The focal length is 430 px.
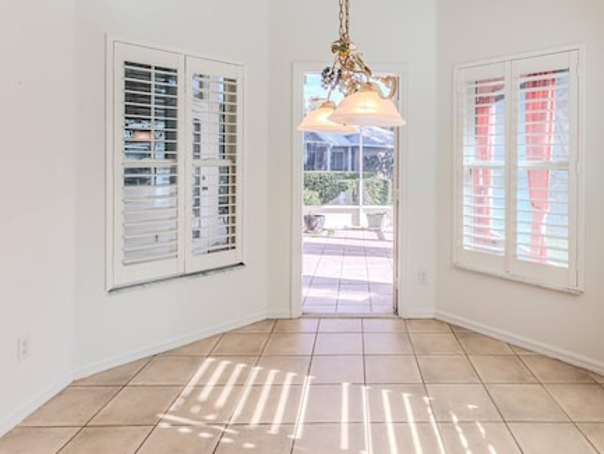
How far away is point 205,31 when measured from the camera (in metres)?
3.37

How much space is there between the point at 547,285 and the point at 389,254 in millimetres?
4013

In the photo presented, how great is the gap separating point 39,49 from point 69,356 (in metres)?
1.86

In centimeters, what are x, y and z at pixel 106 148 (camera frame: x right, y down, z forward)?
(-127, -53, 302)

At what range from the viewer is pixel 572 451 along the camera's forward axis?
6.63ft

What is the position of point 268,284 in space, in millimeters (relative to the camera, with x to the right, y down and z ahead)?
(-282, 504, 3987)

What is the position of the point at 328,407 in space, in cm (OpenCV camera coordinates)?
(16, 102, 253)

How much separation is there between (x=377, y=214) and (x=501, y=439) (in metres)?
7.26

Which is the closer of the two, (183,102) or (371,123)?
(371,123)

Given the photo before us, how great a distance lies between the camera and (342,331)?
146 inches

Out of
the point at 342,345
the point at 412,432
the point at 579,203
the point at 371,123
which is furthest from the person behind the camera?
the point at 342,345

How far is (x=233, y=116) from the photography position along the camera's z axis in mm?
3634

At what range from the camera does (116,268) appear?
10.3ft

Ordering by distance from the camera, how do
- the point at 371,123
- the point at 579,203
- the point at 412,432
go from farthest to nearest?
1. the point at 579,203
2. the point at 412,432
3. the point at 371,123

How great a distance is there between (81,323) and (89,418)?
679 millimetres

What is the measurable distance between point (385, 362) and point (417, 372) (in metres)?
0.25

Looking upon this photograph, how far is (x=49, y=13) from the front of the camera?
2.64 m

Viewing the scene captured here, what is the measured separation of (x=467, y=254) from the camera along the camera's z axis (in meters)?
3.58

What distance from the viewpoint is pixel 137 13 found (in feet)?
10.0

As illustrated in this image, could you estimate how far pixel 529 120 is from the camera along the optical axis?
307 centimetres

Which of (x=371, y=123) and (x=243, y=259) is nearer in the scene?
(x=371, y=123)

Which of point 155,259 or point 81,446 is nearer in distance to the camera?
point 81,446

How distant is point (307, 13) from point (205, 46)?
0.97 metres
